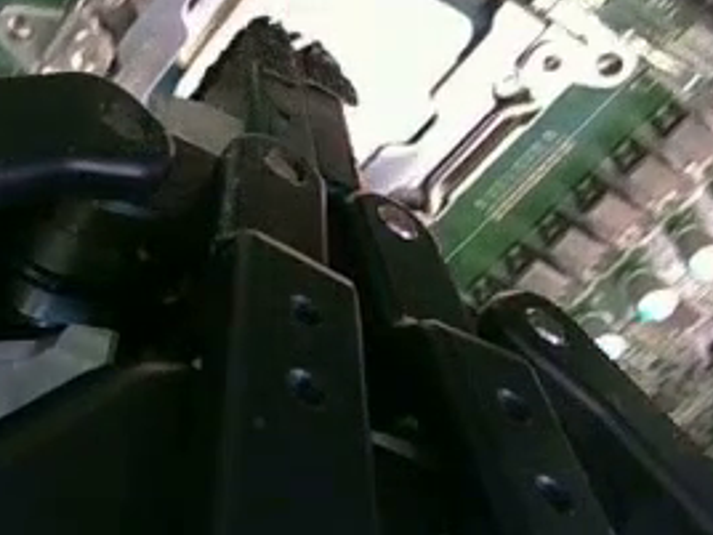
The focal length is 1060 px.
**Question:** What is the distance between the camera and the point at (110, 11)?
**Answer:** 0.178 metres

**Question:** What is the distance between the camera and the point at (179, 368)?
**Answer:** 0.088 metres

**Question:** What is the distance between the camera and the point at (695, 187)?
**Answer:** 0.221 metres

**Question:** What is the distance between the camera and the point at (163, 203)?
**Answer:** 0.109 metres

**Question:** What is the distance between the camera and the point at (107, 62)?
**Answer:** 0.184 metres

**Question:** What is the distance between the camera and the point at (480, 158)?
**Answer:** 0.206 metres

